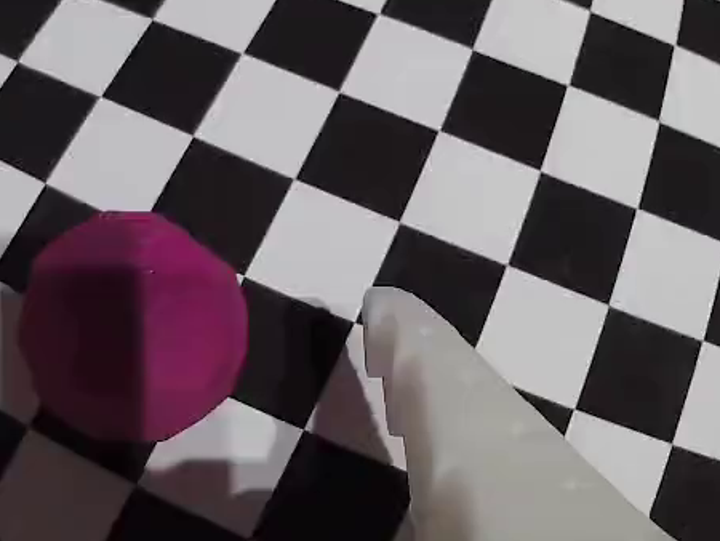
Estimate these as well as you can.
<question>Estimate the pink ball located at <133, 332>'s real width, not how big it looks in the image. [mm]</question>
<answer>About 32 mm across.</answer>
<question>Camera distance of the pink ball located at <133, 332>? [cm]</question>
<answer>11 cm or so.</answer>
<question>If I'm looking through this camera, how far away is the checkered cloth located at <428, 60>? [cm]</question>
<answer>It's 17 cm away.</answer>
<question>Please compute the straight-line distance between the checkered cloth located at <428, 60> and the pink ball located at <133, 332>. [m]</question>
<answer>My estimate is 0.08 m.</answer>
